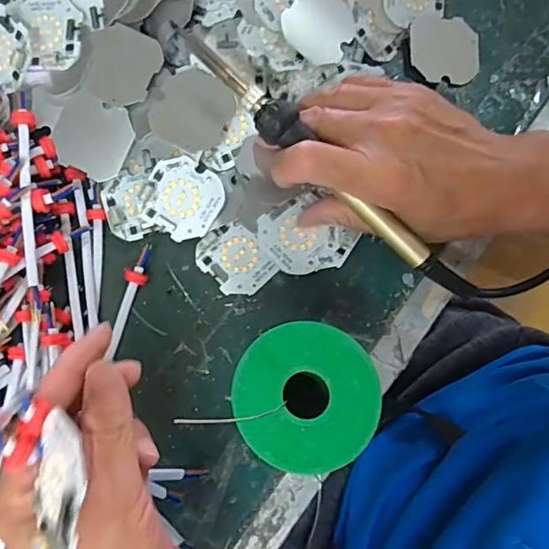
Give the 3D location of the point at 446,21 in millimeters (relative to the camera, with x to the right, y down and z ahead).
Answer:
(115, -171, 358)

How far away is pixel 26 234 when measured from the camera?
0.941ft

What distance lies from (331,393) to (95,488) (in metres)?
0.109

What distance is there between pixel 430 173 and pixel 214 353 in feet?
0.524

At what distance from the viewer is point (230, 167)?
0.322 meters

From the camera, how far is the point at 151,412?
1.010 ft

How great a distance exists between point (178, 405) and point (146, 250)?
95 millimetres

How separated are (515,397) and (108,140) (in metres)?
0.327

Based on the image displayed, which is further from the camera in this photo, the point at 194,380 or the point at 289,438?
the point at 194,380

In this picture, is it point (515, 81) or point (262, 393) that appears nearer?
point (262, 393)

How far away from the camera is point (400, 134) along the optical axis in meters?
0.253

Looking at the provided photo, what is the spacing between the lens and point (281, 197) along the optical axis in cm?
32.5

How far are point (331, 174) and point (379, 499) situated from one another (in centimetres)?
25.2

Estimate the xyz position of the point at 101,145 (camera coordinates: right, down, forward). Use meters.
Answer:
(-0.108, -0.080, 0.315)

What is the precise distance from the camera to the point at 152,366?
1.021 feet

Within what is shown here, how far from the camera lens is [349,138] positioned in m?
0.266

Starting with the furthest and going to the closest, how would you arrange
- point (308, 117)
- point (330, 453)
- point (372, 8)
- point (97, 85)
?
point (372, 8) > point (97, 85) > point (308, 117) > point (330, 453)

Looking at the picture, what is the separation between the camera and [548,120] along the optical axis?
1.142ft

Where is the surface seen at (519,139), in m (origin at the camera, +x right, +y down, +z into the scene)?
(0.127, -0.071, 0.278)

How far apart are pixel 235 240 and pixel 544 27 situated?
25.6 cm

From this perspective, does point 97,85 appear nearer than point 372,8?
Yes

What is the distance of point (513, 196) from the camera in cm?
26.8

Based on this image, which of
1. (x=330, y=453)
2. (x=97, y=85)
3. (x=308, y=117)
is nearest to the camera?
(x=330, y=453)
